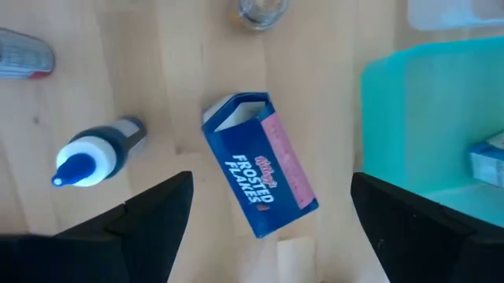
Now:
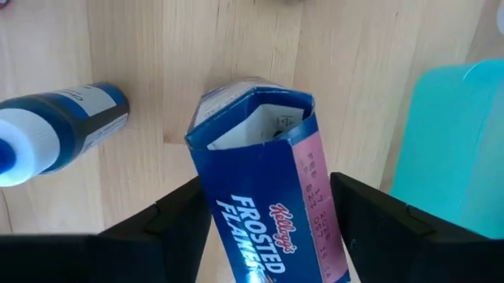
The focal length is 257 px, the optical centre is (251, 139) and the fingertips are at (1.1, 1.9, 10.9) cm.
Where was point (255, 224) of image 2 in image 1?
[249, 171]
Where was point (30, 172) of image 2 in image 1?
[103, 175]
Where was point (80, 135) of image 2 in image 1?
[125, 151]
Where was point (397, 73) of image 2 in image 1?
[344, 72]
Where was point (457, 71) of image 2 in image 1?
[383, 61]
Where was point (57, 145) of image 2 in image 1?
[115, 157]
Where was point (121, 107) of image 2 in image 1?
[142, 131]
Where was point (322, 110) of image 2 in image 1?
[292, 110]
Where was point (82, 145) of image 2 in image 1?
[126, 158]
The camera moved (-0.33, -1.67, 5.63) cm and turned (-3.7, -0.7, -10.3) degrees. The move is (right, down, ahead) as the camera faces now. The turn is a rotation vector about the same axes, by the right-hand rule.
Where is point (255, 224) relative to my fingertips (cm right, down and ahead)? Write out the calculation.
Match in image 1: (249, 171)
Lens distortion: small
Without the rotation = (249, 171) rotated by (3.7, 0.7, 10.3) degrees = (248, 154)
Shift in y = 154 - 224 = -70 px
Pixels from centre = 154 - 139 = 15 px
Depth = (focal length · move down - pixels from centre · move ahead) / shift = (257 · (-1.67) - 15 · 5.63) / (-70) = (-429.19 - 84.45) / (-70) = -513.64 / (-70) = 7.3 cm
Right of the camera = (x - centre x) · depth / focal length = (255 - 251) · 7.3 / 257 = 0.1 cm
Down from the camera = (y - centre y) · depth / focal length = (224 - 139) · 7.3 / 257 = 2.4 cm
From the fingertips = (right, down, depth) - fingertips = (0.1, 2.4, 7.3) - (1.1, 1.9, 10.9) = (-1.0, 0.5, -3.6) cm
Is that point where the fingertips would close? maybe
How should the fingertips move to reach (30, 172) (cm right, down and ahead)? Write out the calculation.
Match in image 1: (103, 175)
Lens distortion: small
Without the rotation = (103, 175) rotated by (3.7, 0.7, 10.3) degrees = (105, 132)
Shift in x = 105 - 30 = 75 px
Pixels from centre = 105 - 251 = -146 px
Depth = (focal length · move right - pixels from centre · move ahead) / shift = (257 · (-0.33) - (-146) · 5.63) / 75 = (-84.81 - (-821.98)) / 75 = 737.17 / 75 = 9.8 cm
Right of the camera ≈ -8.6 cm
Down from the camera ≈ 1.3 cm
From the fingertips = (right, down, depth) - fingertips = (-8.6, 1.3, 9.8) - (1.1, 1.9, 10.9) = (-9.7, -0.6, -1.1) cm
Is that point where the fingertips would close? no
